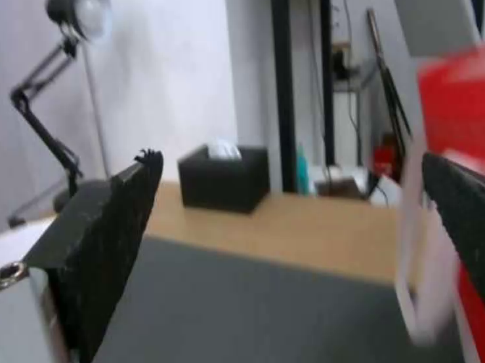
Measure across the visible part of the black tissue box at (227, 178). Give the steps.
True span ≈ 22.7 cm
Edges: (179, 177), (268, 180)
Apparent span = √((268 - 179)² + (180 - 177)²) = 89 px
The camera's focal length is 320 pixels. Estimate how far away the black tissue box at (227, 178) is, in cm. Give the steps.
Depth = focal length · true span / apparent span = 320 · 22.7 / 89 = 81.6 cm
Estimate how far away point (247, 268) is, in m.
0.583
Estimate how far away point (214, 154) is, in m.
0.825
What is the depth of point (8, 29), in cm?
108.5
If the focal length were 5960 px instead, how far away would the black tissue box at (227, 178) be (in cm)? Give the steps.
Depth = focal length · true span / apparent span = 5960 · 22.7 / 89 = 1520.1 cm
